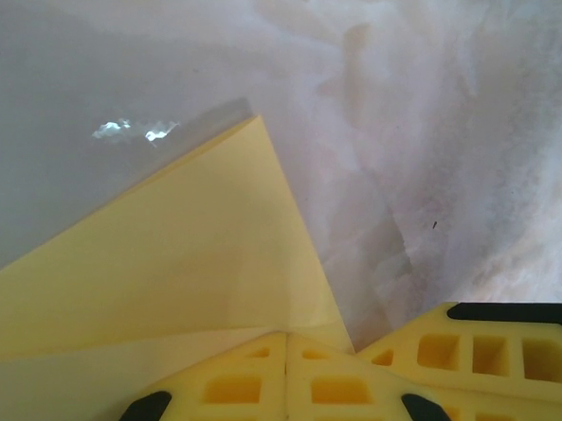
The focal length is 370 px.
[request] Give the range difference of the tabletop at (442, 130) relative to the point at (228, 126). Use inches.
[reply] The gap is 1.6 inches.
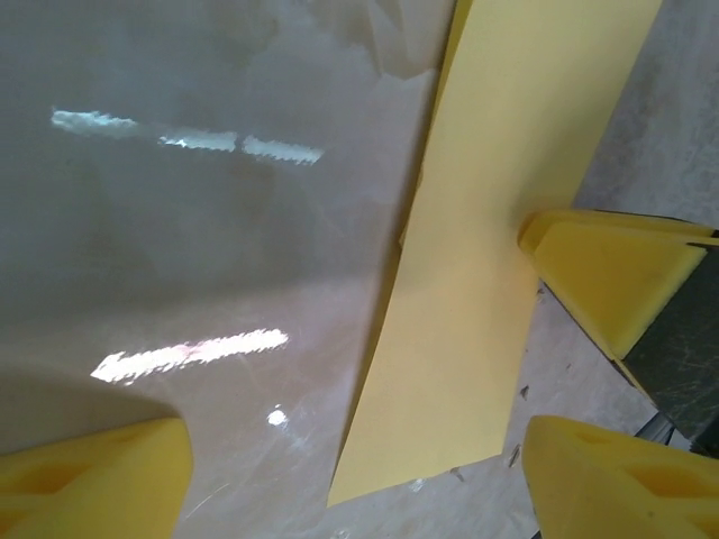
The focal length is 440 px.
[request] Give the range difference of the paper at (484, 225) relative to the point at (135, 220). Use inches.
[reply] The gap is 2.7 inches.
